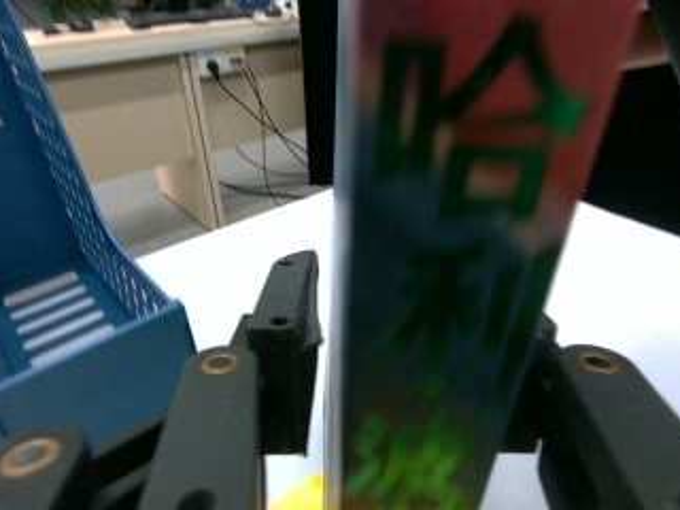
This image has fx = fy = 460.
distance from camera to the surface at column 283, row 130? Measure in m.
Answer:
About 1.84 metres from the camera.
Which is farther away in this picture, the surface at column 58, row 171 or the surface at column 117, row 86?
Answer:
It's the surface at column 117, row 86.
Quick one: depth of the surface at column 222, row 162? Measure in m.
Answer:
Estimated at 2.42 metres.
The surface at column 24, row 355 or the surface at column 243, row 96, which one's closer?
Answer:
The surface at column 24, row 355 is nearer the lens.
What's the z-distance of the surface at column 351, row 372 from the camera? Measure in m.
Answer:
0.06 metres.
Please give distance of the surface at column 243, row 96 from the surface at column 351, row 372. Measure in m.
Answer:
I get 1.77 metres.
